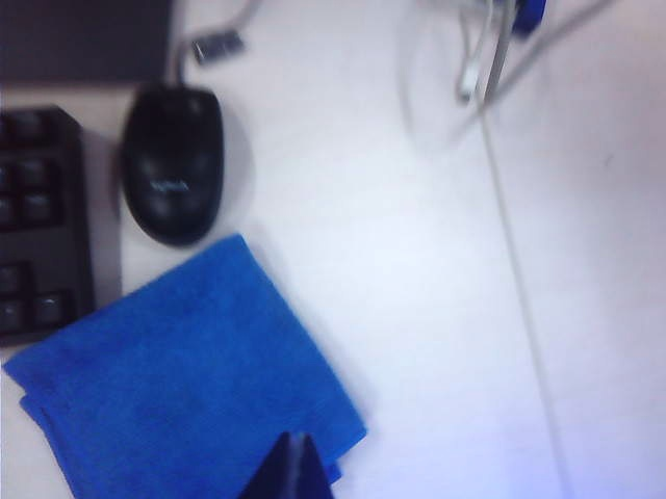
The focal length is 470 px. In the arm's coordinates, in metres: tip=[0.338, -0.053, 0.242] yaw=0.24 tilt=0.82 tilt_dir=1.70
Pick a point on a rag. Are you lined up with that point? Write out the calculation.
Rag: at (182, 379)
Going straight down, the gripper lands at: (283, 414)
Gap right in the image: about -0.060 m
Gap up in the image: about 0.018 m
Image right, in the arm's axes = (cos(yaw), sin(yaw)) = (cos(0.24), sin(0.24)) = (0.971, 0.238)
Image up, in the arm's axes = (-sin(yaw), cos(yaw)) = (-0.238, 0.971)
Move = gap right * image right + gap up * image up = -0.060 * (0.971, 0.238) + 0.018 * (-0.238, 0.971) = (-0.063, 0.003) m
Target = tip + move = (0.338, -0.053) + (-0.063, 0.003) = (0.275, -0.050) m
Distance to move = sqrt((-0.063)^2 + 0.003^2) = 0.063 m
Lined up (within 0.02 m)? 0.063 >= 0.02, so no
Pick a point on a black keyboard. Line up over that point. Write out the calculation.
Black keyboard: at (41, 222)
Going straight down, the gripper lands at: (283, 414)
Gap right in the image: about -0.140 m
Gap up in the image: about 0.099 m
Image right, in the arm's axes = (cos(yaw), sin(yaw)) = (cos(0.24), sin(0.24)) = (0.971, 0.238)
Image up, in the arm's axes = (-sin(yaw), cos(yaw)) = (-0.238, 0.971)
Move = gap right * image right + gap up * image up = -0.140 * (0.971, 0.238) + 0.099 * (-0.238, 0.971) = (-0.160, 0.063) m
Target = tip + move = (0.338, -0.053) + (-0.160, 0.063) = (0.178, 0.010) m
Distance to move = sqrt((-0.160)^2 + 0.063^2) = 0.172 m
Lined up already (within 0.02 m)? 0.172 >= 0.02, so no
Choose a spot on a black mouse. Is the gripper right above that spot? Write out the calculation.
Black mouse: at (174, 162)
Going straight down, the gripper lands at: (283, 414)
Gap right in the image: about -0.073 m
Gap up in the image: about 0.142 m
Image right, in the arm's axes = (cos(yaw), sin(yaw)) = (cos(0.24), sin(0.24)) = (0.971, 0.238)
Image up, in the arm's axes = (-sin(yaw), cos(yaw)) = (-0.238, 0.971)
Move = gap right * image right + gap up * image up = -0.073 * (0.971, 0.238) + 0.142 * (-0.238, 0.971) = (-0.105, 0.121) m
Target = tip + move = (0.338, -0.053) + (-0.105, 0.121) = (0.233, 0.068) m
Distance to move = sqrt((-0.105)^2 + 0.121^2) = 0.160 m
Lined up (within 0.02 m)? 0.160 >= 0.02, so no
